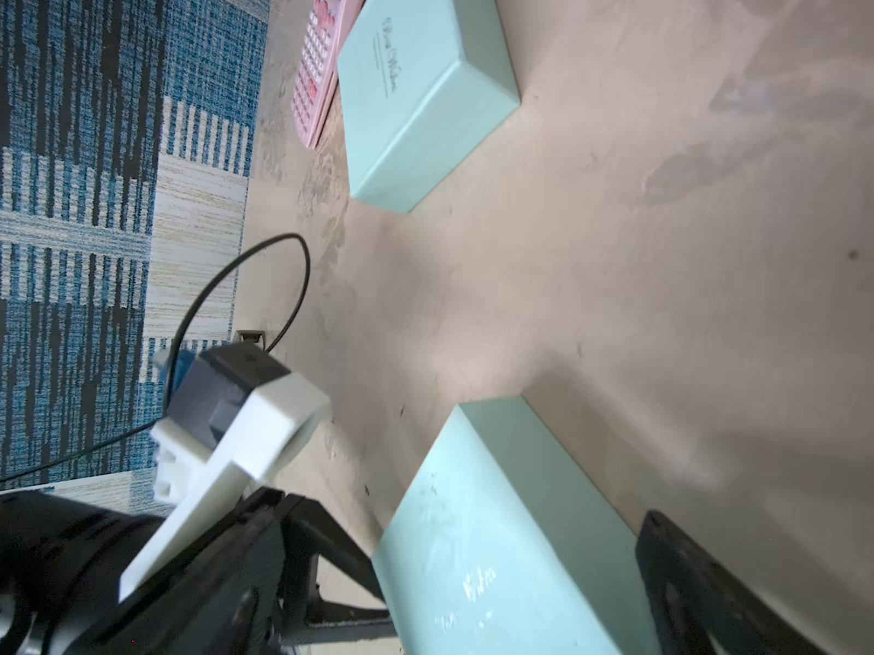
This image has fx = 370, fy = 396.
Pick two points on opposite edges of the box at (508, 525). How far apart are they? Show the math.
Physical span ≈ 9.3 cm
Edges: (388, 525), (627, 525)
Apparent span = 627 − 388 = 239 px
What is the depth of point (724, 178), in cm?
10.7
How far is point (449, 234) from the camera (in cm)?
19.5
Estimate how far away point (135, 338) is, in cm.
55.2
